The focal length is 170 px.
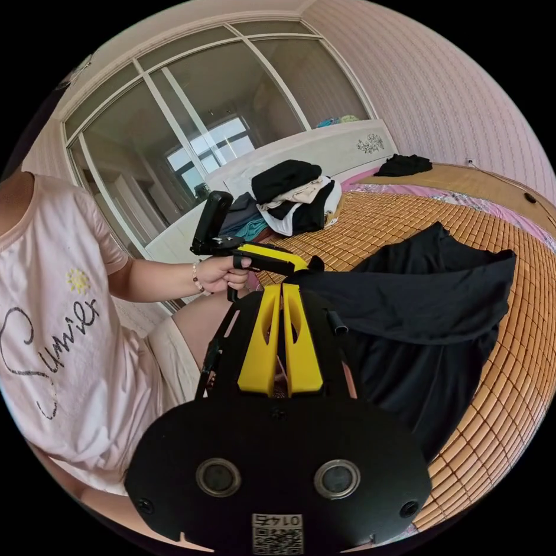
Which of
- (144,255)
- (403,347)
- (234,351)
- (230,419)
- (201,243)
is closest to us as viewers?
(230,419)

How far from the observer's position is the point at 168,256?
1.178 metres

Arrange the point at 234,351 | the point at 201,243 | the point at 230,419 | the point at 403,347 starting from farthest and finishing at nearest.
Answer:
the point at 201,243 > the point at 403,347 > the point at 234,351 > the point at 230,419

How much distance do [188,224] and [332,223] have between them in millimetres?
1036

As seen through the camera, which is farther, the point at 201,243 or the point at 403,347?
the point at 201,243

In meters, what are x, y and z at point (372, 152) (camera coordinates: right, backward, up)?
(0.818, -1.078, 1.107)

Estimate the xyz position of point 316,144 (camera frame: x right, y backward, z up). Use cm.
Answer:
(28.4, -99.0, 99.3)

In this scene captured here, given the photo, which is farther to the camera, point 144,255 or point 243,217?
point 144,255

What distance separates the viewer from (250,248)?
267mm

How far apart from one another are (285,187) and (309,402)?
0.646 metres

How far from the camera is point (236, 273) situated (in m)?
0.284

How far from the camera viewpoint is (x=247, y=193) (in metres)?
0.820

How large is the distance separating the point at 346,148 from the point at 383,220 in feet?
3.263

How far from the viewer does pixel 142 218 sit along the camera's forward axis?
5.609ft

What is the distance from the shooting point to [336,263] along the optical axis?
17.51 inches

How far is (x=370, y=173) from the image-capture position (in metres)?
1.093

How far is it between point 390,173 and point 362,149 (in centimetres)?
36.5

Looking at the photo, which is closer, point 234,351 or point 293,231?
point 234,351

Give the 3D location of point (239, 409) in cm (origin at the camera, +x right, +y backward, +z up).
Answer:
(-1.3, -4.3, -4.3)

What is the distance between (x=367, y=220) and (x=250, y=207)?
529 millimetres

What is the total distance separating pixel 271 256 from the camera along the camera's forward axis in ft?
0.843

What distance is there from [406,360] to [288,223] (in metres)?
0.605

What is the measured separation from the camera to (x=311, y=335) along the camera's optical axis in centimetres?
7.6
